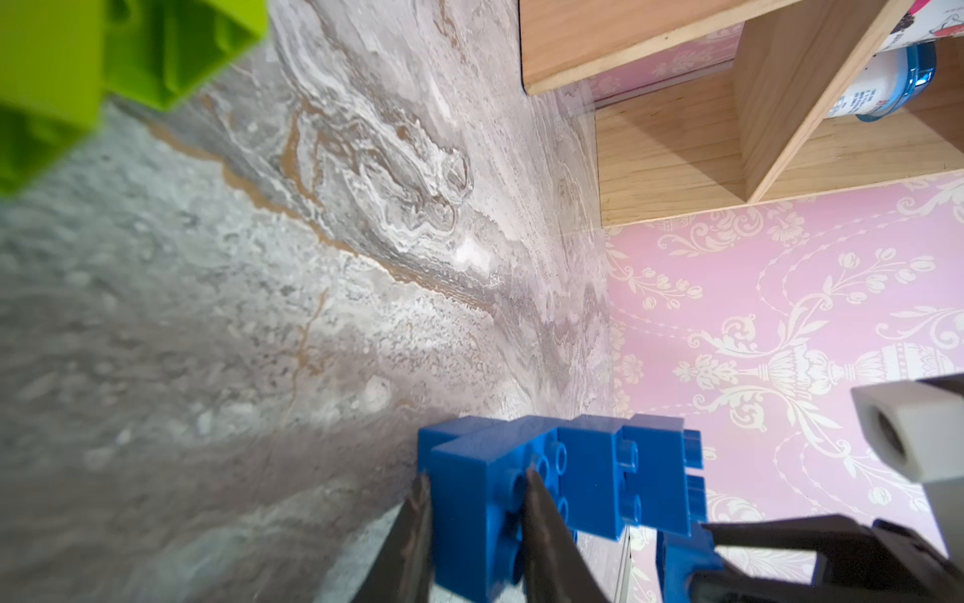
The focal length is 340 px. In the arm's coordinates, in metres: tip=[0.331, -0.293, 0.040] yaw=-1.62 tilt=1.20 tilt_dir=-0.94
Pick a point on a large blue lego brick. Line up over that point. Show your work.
Large blue lego brick: at (671, 493)
Going straight down, the gripper lands at: (398, 471)
Offset right in the picture ≈ 0.049 m
Offset up in the picture ≈ -0.009 m
Picture right, in the arm's axes = (cos(yaw), sin(yaw)) = (cos(-1.62), sin(-1.62)) = (-0.049, -0.999)
Picture up, in the arm's axes = (-sin(yaw), cos(yaw)) = (0.999, -0.049)
Move = offset right * picture right + offset up * picture up = 0.049 * (-0.049, -0.999) + (-0.009) * (0.999, -0.049) = (-0.011, -0.049) m
Target = tip + move = (0.331, -0.293) + (-0.011, -0.049) = (0.320, -0.342) m
Distance to move = sqrt((-0.011)^2 + (-0.049)^2) = 0.050 m
Lined up before moving (within 0.02 m)? 0.050 >= 0.02, so no
